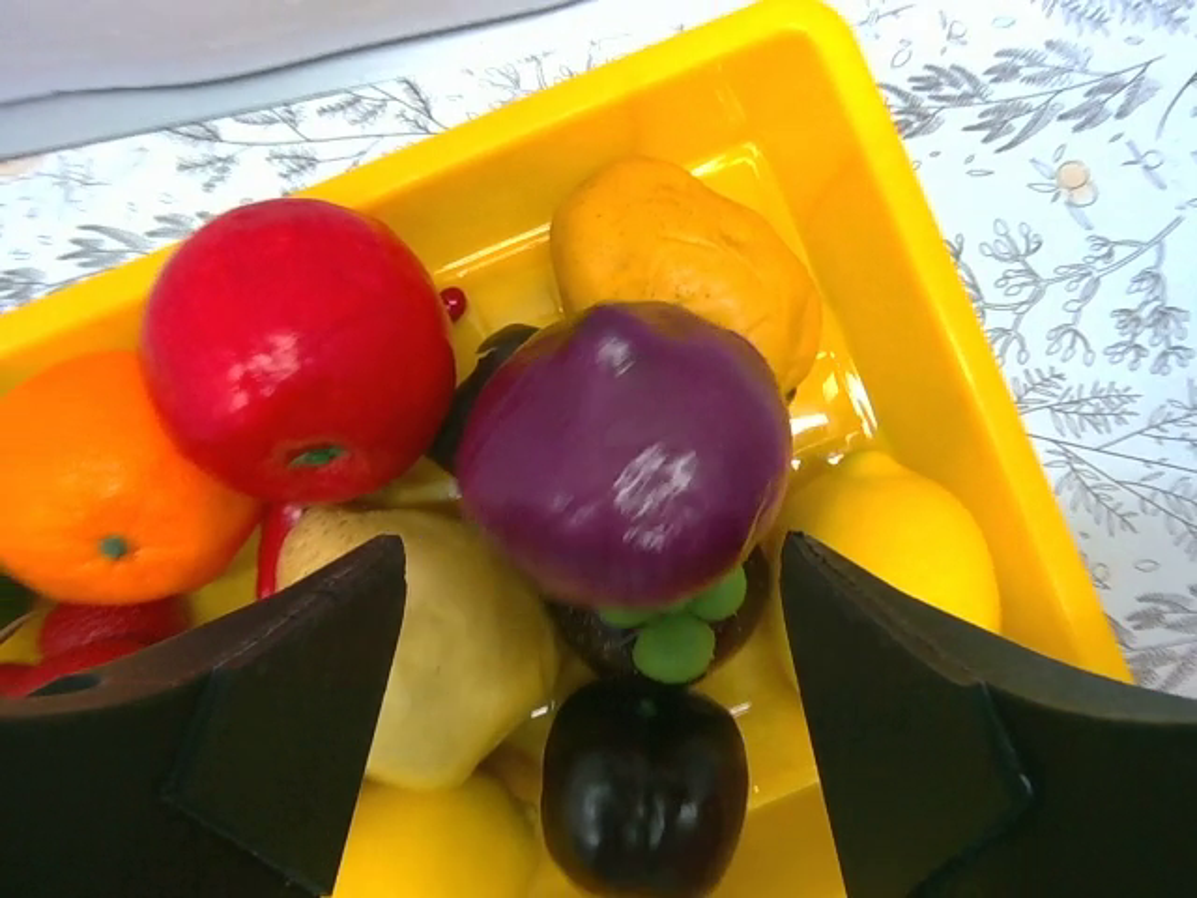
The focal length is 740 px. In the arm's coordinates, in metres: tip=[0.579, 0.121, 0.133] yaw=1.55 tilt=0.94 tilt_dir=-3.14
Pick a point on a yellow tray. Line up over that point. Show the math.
Yellow tray: pixel (762, 98)
Where the gripper would land: (592, 551)
Gap right in the image ~ 0.048 m
Gap up in the image ~ 0.134 m
Image right, in the arm's axes = (cos(yaw), sin(yaw)) = (cos(1.55), sin(1.55)) = (0.021, 1.000)
Image up, in the arm's axes = (-sin(yaw), cos(yaw)) = (-1.000, 0.021)
Move = gap right * image right + gap up * image up = 0.048 * (0.021, 1.000) + 0.134 * (-1.000, 0.021) = (-0.133, 0.051) m
Target = tip + move = (0.579, 0.121) + (-0.133, 0.051) = (0.446, 0.172) m
Distance to move = sqrt((-0.133)**2 + 0.051**2) = 0.142 m
Lined up before the move (within 0.02 m)? 0.142 >= 0.02, so no
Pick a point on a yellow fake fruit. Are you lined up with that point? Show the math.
Yellow fake fruit: pixel (642, 232)
Where the gripper would land: (592, 551)
Gap right in the image ~ 0.011 m
Gap up in the image ~ 0.084 m
Image right, in the arm's axes = (cos(yaw), sin(yaw)) = (cos(1.55), sin(1.55)) = (0.021, 1.000)
Image up, in the arm's axes = (-sin(yaw), cos(yaw)) = (-1.000, 0.021)
Move = gap right * image right + gap up * image up = 0.011 * (0.021, 1.000) + 0.084 * (-1.000, 0.021) = (-0.084, 0.013) m
Target = tip + move = (0.579, 0.121) + (-0.084, 0.013) = (0.495, 0.134) m
Distance to move = sqrt((-0.084)**2 + 0.013**2) = 0.085 m
Lined up (within 0.02 m)? 0.085 >= 0.02, so no
